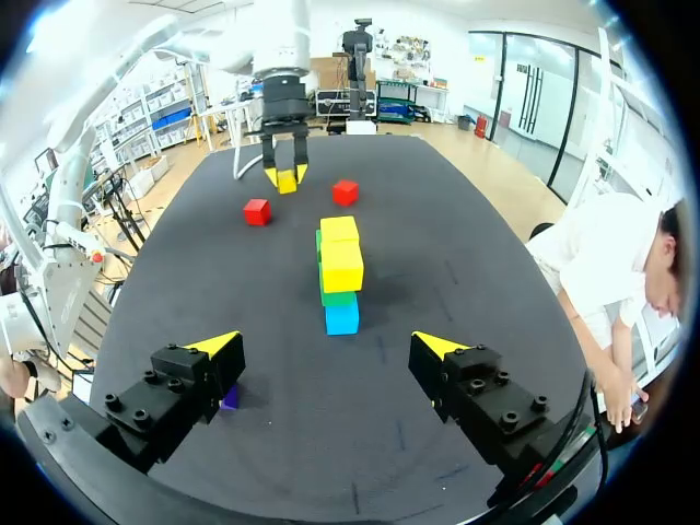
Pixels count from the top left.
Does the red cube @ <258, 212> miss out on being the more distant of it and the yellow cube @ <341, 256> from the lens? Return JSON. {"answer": "no"}
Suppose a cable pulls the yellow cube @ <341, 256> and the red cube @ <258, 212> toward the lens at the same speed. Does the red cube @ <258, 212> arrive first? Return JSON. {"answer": "no"}
